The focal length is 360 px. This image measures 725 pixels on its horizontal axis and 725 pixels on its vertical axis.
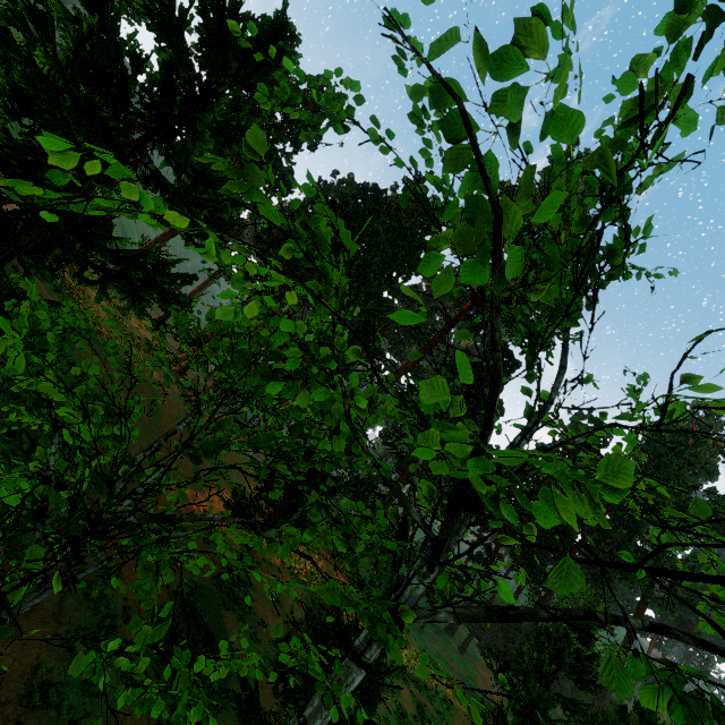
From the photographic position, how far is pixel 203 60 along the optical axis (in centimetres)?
970

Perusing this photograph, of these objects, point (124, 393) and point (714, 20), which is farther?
point (124, 393)

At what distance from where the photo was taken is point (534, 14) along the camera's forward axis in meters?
2.48

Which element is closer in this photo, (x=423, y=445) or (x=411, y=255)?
(x=423, y=445)

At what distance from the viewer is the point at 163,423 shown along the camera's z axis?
2206cm

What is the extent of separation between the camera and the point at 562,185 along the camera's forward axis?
420 centimetres

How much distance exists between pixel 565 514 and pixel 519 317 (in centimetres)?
580

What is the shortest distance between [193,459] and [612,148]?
5.27 meters

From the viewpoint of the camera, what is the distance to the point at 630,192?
17.2 feet

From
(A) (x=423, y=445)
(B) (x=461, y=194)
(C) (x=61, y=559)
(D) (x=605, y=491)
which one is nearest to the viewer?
(C) (x=61, y=559)

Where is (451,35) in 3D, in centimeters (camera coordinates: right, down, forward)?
(78, -285, 316)

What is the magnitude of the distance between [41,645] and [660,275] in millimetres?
14591

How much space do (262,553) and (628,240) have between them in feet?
26.1

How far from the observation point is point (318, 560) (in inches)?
1073

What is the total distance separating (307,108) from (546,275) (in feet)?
140

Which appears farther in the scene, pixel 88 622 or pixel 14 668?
pixel 88 622

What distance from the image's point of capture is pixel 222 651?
461cm

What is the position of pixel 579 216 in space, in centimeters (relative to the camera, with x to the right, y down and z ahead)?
(237, -159, 396)

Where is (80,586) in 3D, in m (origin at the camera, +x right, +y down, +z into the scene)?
(-2.83, 2.25, 3.65)

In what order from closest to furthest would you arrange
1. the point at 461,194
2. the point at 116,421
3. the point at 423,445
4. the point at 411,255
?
the point at 461,194 → the point at 423,445 → the point at 116,421 → the point at 411,255

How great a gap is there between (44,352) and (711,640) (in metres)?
113

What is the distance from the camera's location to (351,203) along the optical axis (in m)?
32.5

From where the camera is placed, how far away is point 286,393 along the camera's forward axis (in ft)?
16.9
